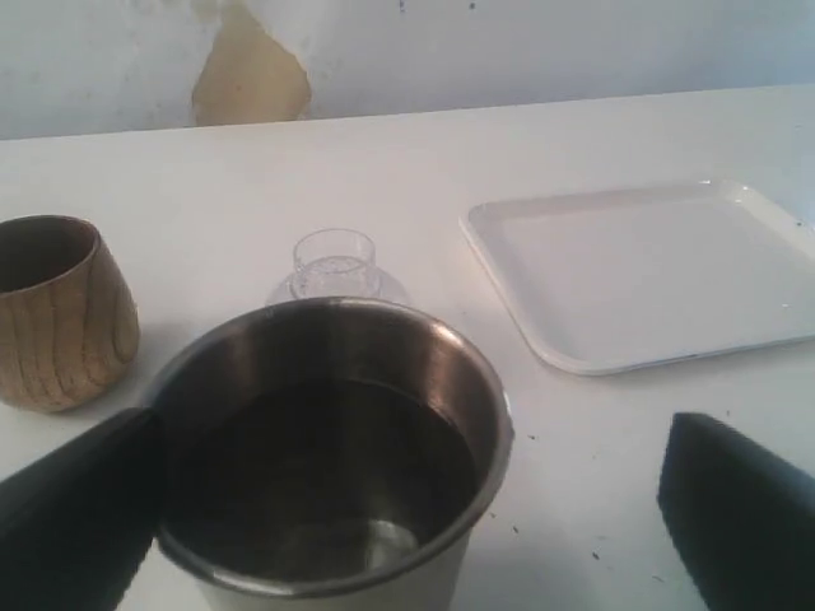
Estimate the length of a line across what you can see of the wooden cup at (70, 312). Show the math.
Real size: about 9.3 cm
Opposite edges: (70, 218), (70, 409)
Size in pixels = 409 - 218 = 191 px
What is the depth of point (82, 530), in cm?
9.2
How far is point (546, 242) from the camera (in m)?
0.437
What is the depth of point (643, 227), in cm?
45.8
